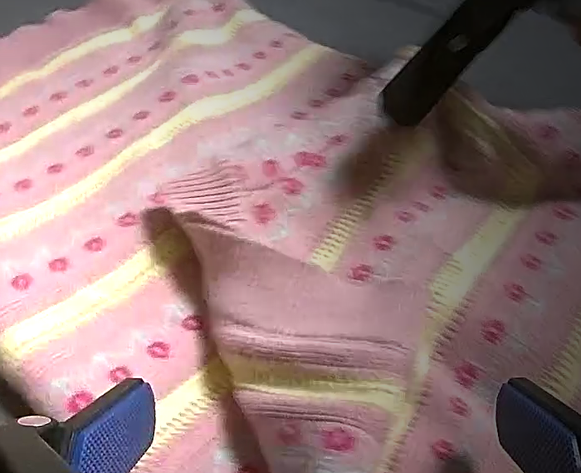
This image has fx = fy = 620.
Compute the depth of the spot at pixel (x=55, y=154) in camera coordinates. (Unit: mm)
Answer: 275
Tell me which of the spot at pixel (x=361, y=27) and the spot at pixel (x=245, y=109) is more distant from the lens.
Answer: spot at pixel (x=361, y=27)
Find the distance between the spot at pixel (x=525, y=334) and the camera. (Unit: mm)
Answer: 200
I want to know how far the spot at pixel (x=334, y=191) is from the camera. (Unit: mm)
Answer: 252
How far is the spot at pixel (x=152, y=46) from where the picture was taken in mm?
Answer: 347
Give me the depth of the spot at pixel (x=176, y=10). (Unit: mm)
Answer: 360
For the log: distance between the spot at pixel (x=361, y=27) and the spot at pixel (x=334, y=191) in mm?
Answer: 245
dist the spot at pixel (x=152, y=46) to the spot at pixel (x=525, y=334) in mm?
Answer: 262
